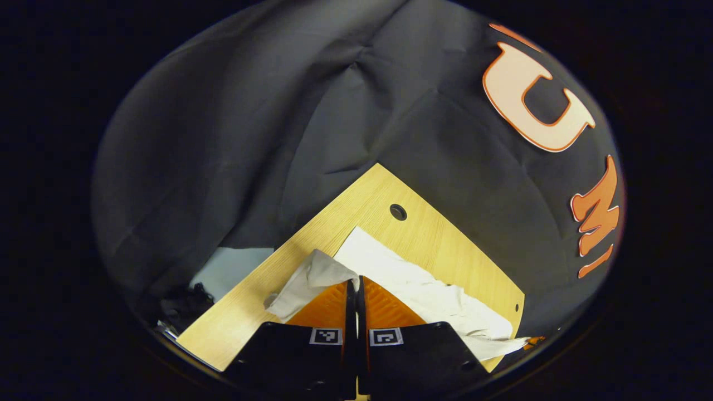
the trousers at pixel (423, 292) distance from viewpoint (centimetres): 34.0
point (279, 325) depth estimate (centimetres): 6.1
Euclidean distance point (396, 200) to the trousers at pixel (423, 292) (centimetres): 30.3
point (246, 227) camera distance (centimetres): 70.3
distance camera to point (497, 185) (centimetres): 37.7
